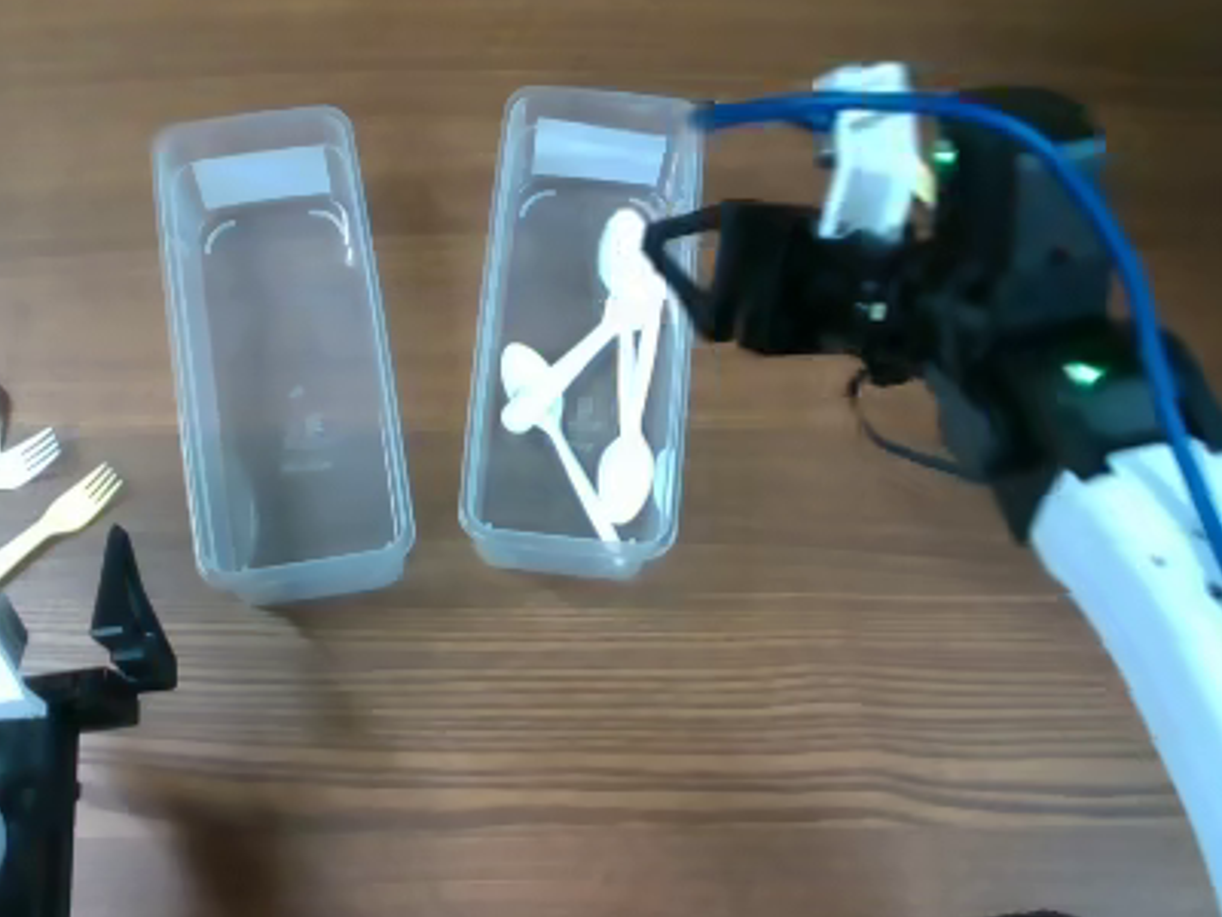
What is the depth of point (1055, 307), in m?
0.552
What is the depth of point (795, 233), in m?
0.624
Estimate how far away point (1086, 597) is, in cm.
51.2
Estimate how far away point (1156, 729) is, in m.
0.484
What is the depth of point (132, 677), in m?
0.729
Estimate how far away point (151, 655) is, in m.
0.711
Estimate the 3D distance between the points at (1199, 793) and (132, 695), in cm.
50.2
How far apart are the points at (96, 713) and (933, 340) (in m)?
0.444
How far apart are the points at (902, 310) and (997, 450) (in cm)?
10.2
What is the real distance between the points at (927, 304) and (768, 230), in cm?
7.8
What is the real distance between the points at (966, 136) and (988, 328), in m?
0.075
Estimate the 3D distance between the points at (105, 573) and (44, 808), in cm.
12.1
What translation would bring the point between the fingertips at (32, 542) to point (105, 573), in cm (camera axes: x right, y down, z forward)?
4.9, 1.5, -3.7
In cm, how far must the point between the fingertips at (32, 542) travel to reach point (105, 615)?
8.8
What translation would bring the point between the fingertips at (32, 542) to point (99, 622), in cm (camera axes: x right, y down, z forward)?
5.3, 3.8, -6.1
